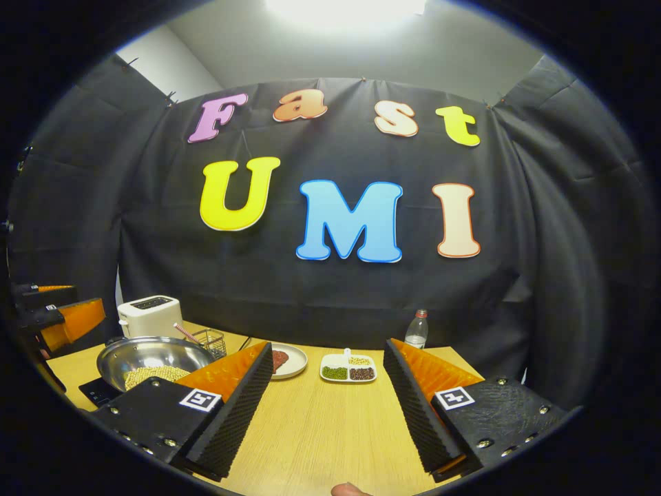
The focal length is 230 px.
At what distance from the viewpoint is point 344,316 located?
2.304ft

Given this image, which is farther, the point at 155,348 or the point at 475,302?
the point at 475,302

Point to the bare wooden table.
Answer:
[325,427]

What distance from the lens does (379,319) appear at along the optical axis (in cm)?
68.9

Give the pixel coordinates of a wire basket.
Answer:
(208, 339)

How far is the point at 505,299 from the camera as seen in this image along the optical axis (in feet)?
2.015

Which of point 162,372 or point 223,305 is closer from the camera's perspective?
point 162,372

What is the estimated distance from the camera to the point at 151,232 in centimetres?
73.2

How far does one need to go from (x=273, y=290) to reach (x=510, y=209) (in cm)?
95.2

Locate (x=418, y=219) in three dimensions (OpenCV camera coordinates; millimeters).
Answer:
(297, -110, 696)

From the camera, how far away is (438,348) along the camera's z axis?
2.145 ft

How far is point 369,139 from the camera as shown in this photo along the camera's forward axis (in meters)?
0.735

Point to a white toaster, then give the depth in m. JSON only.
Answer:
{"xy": [149, 315], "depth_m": 0.439}

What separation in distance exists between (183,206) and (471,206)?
1.118 metres

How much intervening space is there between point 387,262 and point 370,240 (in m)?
0.099

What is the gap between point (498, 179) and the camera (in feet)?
2.154

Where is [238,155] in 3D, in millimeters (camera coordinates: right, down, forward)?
(-371, -431, 775)

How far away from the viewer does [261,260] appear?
29.19 inches

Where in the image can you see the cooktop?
(94, 391)

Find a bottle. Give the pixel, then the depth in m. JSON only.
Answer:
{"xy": [415, 331], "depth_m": 0.528}

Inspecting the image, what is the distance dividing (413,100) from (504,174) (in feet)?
1.769

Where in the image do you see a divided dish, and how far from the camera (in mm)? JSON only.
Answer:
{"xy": [348, 368], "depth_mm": 538}

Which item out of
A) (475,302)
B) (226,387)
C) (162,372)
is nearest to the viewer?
(226,387)
